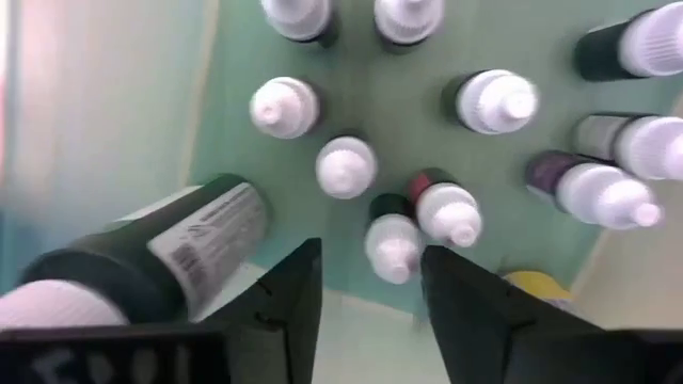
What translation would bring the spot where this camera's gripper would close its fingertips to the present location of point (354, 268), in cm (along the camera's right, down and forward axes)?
(-0.6, 1.2, 4.0)

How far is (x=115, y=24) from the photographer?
0.424ft

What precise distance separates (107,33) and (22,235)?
0.101 meters

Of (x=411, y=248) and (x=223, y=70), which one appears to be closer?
(x=411, y=248)

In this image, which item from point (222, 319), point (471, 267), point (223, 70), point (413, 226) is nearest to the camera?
point (222, 319)

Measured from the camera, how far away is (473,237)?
0.095m

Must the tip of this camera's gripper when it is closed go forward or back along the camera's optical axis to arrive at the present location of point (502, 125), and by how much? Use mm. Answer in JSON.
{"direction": "back", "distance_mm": 21}

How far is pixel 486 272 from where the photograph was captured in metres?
0.083

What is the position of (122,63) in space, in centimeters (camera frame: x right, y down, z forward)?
(-8.6, -5.1, 13.3)

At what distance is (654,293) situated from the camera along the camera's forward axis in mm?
143

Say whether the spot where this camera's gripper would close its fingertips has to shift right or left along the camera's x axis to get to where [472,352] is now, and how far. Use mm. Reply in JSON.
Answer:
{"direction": "right", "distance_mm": 17}

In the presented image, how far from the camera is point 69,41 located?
13.2 cm

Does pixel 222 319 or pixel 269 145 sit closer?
pixel 222 319

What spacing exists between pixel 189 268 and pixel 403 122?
90 mm

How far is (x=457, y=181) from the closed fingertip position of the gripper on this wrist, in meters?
0.049

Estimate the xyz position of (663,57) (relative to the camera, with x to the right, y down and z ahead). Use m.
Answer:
(0.080, -0.035, 0.086)

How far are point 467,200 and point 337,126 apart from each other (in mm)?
58

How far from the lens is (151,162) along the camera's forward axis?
0.468 feet

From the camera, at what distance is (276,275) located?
3.08 inches

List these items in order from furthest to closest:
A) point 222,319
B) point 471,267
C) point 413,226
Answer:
point 413,226 → point 471,267 → point 222,319

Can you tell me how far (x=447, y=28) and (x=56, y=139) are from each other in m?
0.163

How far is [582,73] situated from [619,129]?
0.093 ft

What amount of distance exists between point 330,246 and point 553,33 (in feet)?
0.378

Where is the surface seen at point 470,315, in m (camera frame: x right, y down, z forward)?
(0.027, 0.026, 0.074)

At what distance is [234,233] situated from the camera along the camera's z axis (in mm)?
108

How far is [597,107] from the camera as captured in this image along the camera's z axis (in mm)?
126

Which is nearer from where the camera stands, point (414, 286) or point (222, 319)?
point (222, 319)
